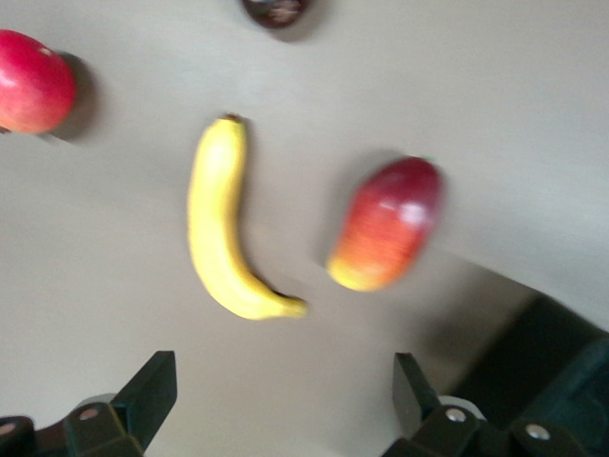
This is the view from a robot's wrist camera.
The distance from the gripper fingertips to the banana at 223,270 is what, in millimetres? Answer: The gap between the jaw tips and the banana at 223,270 is about 180 millimetres.
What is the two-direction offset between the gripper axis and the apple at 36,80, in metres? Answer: The alignment correction needed for the apple at 36,80 in gripper coordinates is 0.206 metres left and 0.172 metres up.
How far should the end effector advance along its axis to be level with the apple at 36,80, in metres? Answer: Moving straight along its axis, the tool tip reaches the level of the apple at 36,80 after 0.142 metres.
